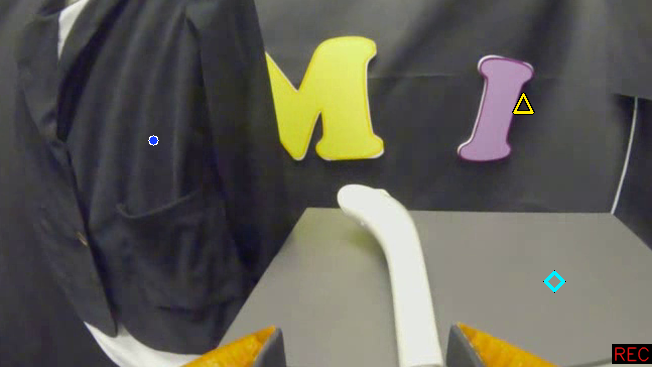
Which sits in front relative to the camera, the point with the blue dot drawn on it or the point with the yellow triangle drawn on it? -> point with the blue dot drawn on it
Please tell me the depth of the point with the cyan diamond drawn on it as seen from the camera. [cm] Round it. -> 26
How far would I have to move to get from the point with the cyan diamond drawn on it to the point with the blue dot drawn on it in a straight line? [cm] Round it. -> 46
